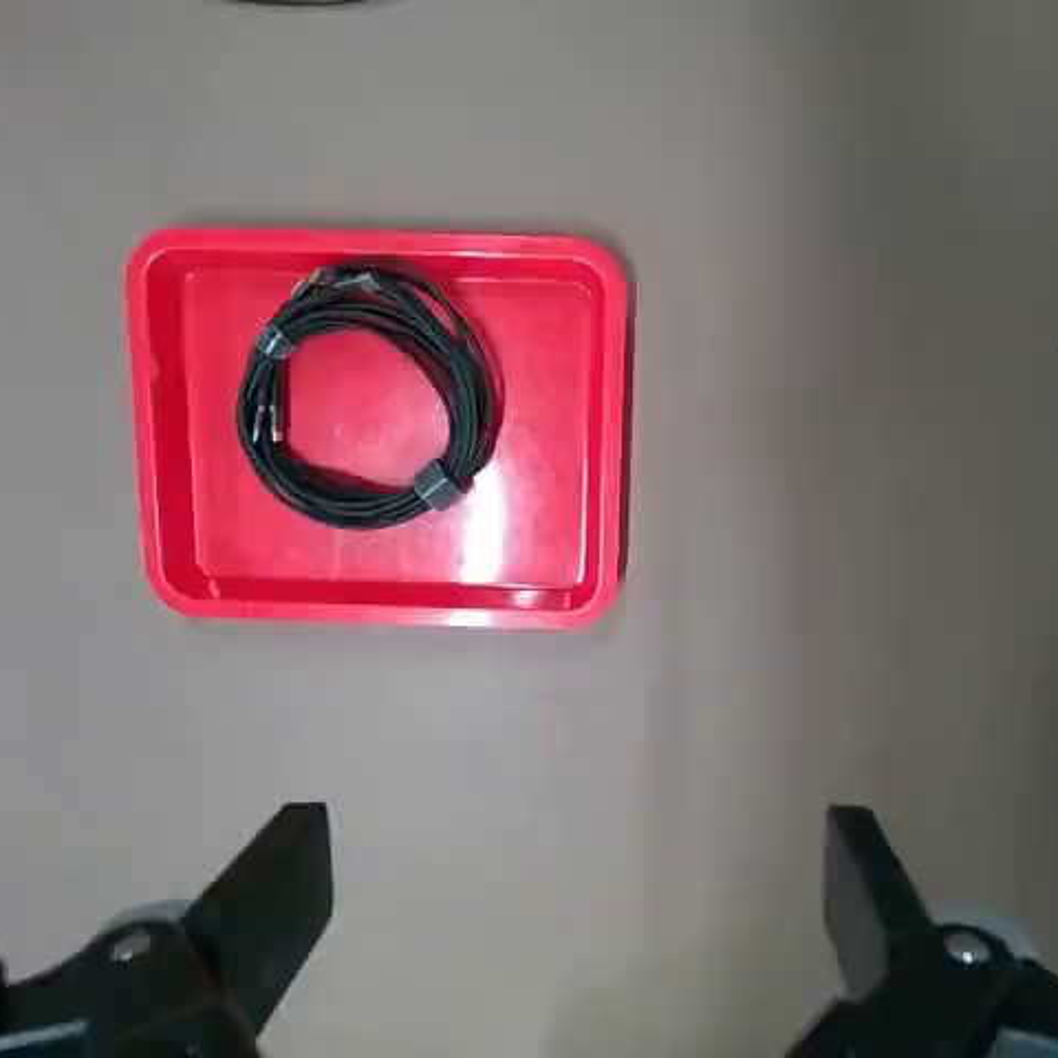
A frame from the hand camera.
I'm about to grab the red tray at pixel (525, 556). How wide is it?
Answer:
Approximately 332 mm
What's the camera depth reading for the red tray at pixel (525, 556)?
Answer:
Approximately 620 mm
